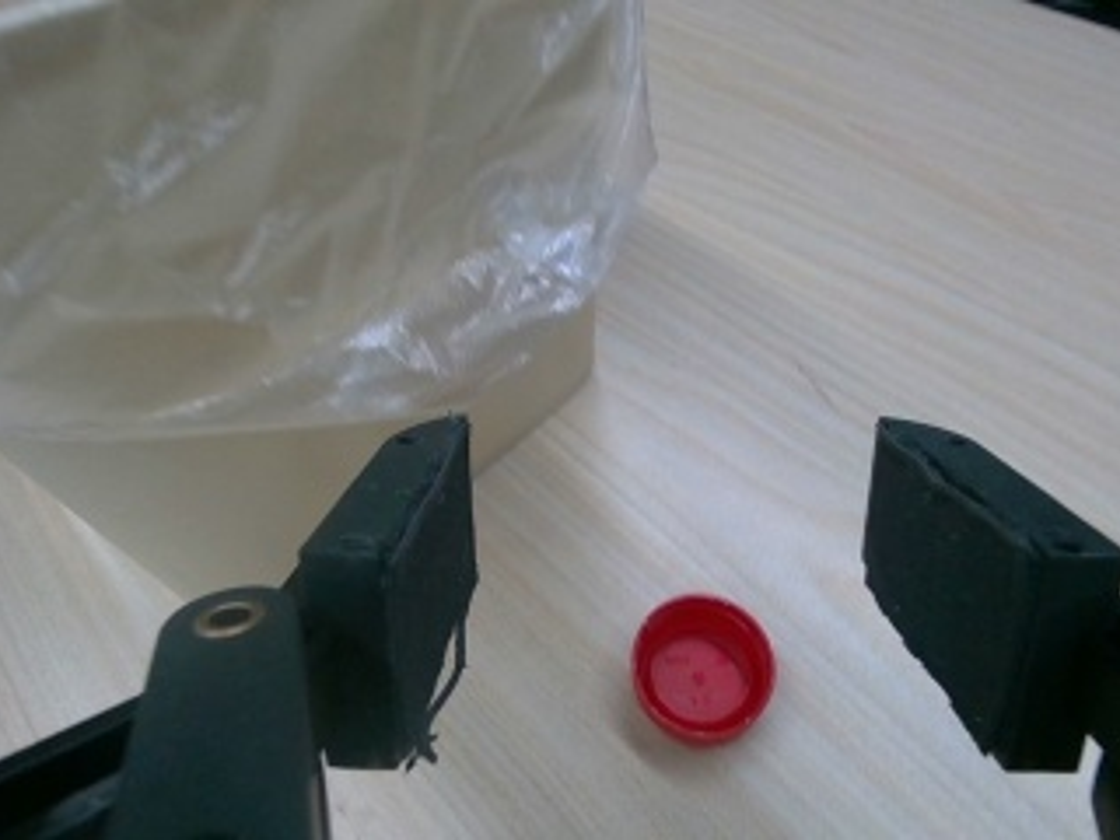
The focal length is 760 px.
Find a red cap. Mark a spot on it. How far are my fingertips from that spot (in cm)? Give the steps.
Where the fingertips would meet: at (664, 463), depth ~ 11.2 cm
Red cap: at (701, 656), depth ~ 18.3 cm
Ahead = object depth - fingertip depth = 18.3 - 11.2 = 7.1 cm
Right of the fingertips ~ 1.5 cm
Down from the fingertips ~ 5.1 cm
Straight-line distance = sqrt(ahead**2 + right**2 + down**2) = sqrt(7.1**2 + 1.5**2 + 5.1**2) = 8.9 cm
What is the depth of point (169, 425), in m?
0.127
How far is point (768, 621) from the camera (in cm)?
19.1
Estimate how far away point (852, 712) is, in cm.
17.7
